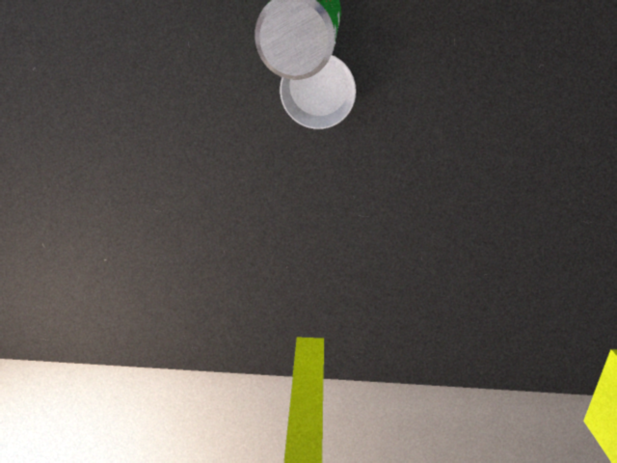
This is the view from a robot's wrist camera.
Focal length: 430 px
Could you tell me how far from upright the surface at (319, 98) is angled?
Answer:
90 deg
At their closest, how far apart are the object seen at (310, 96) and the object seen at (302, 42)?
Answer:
0.4 centimeters
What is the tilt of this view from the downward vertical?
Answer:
35 deg
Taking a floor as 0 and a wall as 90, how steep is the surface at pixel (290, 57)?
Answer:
0 deg
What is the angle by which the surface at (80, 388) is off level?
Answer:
90 deg
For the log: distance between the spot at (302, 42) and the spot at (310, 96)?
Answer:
15.0 centimeters
